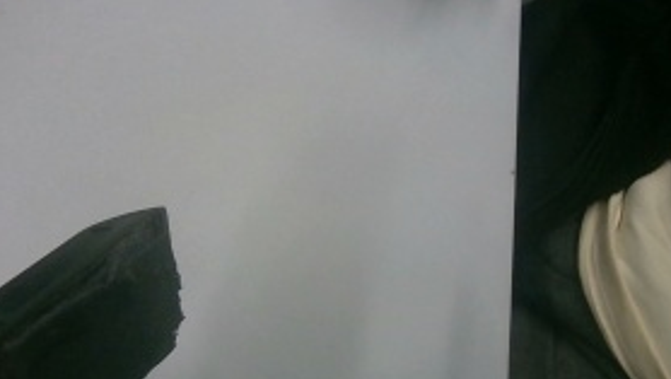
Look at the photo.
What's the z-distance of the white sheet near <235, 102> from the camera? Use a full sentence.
The z-distance from the camera to the white sheet near <235, 102> is 31.0 cm.
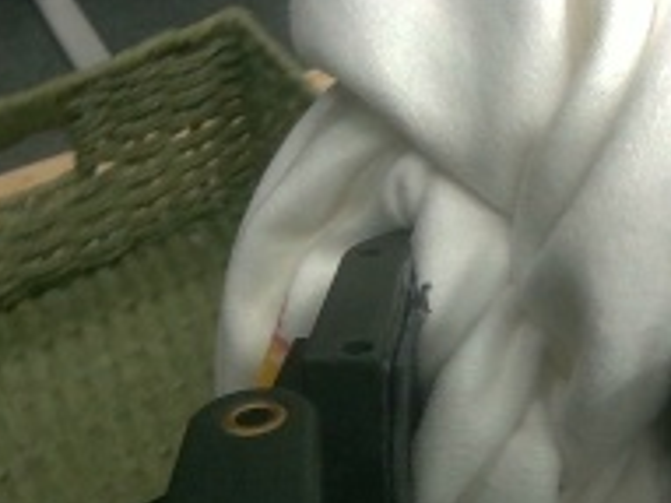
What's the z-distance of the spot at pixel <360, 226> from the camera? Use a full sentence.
The z-distance from the camera to the spot at pixel <360, 226> is 10.8 cm.
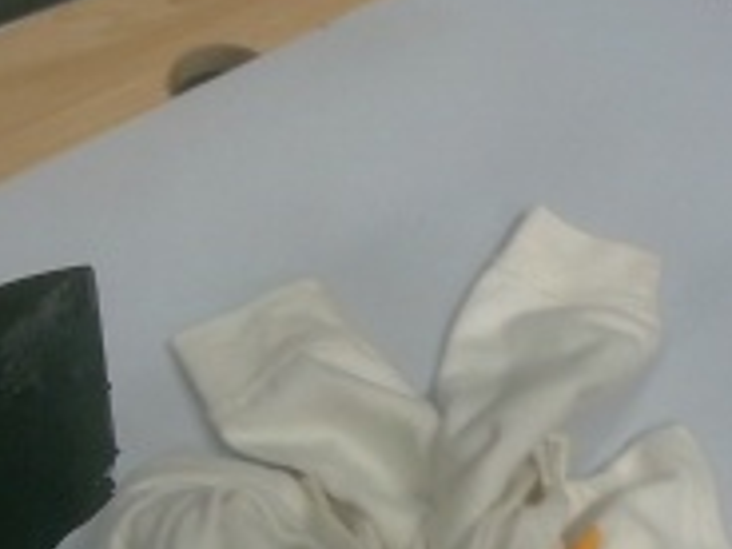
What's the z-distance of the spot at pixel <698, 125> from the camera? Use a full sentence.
The z-distance from the camera to the spot at pixel <698, 125> is 39.4 cm.
